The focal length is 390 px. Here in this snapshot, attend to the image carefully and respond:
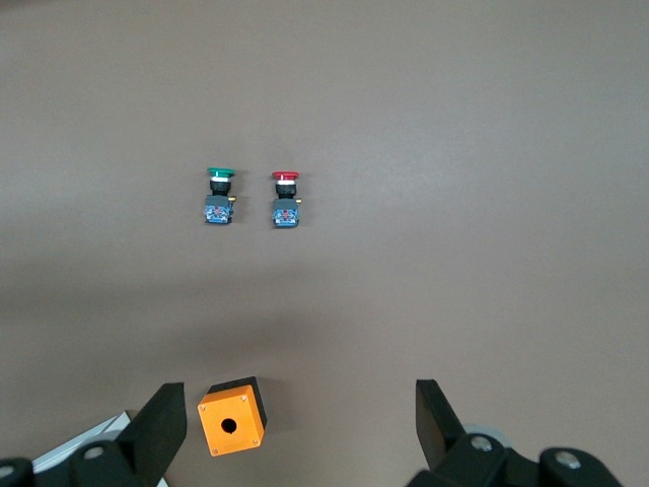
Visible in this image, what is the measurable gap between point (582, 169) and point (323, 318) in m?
0.439

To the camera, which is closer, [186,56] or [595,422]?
[186,56]

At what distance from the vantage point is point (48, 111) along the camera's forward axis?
571 mm

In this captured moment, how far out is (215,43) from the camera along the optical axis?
1.839 feet

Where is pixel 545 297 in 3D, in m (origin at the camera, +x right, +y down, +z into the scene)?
(0.328, 0.079, 0.587)

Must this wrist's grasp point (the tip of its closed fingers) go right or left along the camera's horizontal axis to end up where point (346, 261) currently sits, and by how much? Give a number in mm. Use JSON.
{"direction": "right", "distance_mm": 40}

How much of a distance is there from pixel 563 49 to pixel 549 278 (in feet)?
1.087

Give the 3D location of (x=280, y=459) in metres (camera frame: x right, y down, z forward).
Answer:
(-0.073, 0.336, 0.613)

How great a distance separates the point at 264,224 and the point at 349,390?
11.19 inches

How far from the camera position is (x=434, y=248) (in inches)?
22.94

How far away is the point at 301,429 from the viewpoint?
60.9cm

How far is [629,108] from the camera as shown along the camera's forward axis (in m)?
0.561

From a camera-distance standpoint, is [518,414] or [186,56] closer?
[186,56]

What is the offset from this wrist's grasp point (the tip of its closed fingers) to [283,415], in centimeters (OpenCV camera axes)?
(-5.7, 20.5, 44.3)

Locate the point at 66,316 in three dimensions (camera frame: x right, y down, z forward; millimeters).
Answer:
(-399, 109, 596)

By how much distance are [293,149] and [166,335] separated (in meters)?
0.340

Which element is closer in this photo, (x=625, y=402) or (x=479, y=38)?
(x=479, y=38)

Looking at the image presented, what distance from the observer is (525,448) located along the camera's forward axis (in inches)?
23.88

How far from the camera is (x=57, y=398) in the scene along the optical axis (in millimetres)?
607

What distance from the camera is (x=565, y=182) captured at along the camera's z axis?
572mm

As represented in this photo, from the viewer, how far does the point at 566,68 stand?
55.7cm

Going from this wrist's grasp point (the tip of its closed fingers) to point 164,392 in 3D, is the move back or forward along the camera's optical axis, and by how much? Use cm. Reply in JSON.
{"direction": "back", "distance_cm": 2.3}

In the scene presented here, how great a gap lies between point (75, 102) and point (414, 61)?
1.631 feet

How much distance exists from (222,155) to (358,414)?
0.443 meters

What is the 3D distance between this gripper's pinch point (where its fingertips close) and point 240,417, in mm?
435
